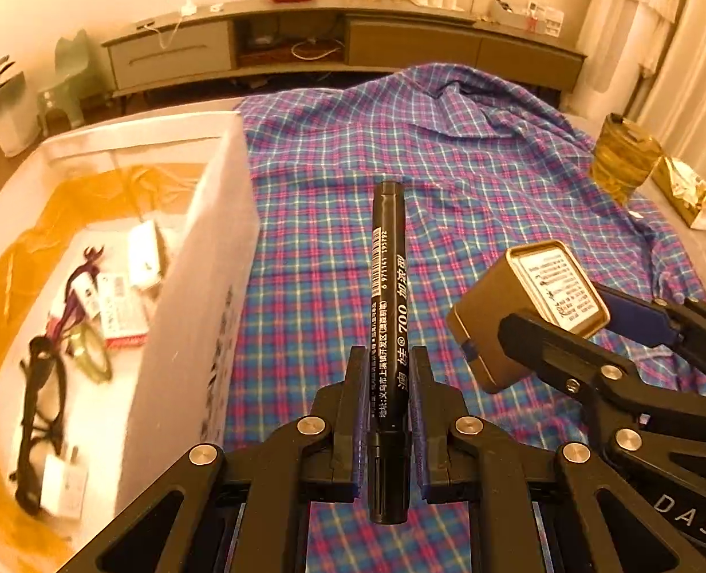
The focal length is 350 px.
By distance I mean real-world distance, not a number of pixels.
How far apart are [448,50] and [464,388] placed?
4.824 feet

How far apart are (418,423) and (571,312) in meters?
0.078

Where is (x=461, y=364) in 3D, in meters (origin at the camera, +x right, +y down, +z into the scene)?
(0.078, 0.057, 0.244)

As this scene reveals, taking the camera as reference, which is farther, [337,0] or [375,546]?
[337,0]

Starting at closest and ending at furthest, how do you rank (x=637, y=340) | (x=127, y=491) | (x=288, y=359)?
(x=127, y=491)
(x=637, y=340)
(x=288, y=359)

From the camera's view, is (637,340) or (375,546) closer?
(637,340)

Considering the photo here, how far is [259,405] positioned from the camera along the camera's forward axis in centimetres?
22.3

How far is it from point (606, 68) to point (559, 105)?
359mm

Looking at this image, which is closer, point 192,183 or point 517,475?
point 517,475

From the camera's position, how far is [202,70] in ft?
3.976

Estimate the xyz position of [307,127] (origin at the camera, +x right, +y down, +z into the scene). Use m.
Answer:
(-0.060, -0.199, 0.413)

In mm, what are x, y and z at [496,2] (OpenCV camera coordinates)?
(679, -1409, 1217)

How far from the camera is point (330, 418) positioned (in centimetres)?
8.6

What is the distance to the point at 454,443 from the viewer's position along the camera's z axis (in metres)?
0.075

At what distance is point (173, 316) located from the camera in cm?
13.8

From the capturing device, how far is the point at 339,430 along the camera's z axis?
0.264 ft

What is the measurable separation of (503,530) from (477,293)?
10.4cm

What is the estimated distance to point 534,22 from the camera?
1.211 metres

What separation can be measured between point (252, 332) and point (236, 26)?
1.458 m

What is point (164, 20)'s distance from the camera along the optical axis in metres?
1.058

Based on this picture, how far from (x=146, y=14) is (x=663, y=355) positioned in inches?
84.05

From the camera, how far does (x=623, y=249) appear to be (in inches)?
12.48

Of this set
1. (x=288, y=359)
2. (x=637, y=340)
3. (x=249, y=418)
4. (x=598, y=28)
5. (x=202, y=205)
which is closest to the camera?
(x=637, y=340)
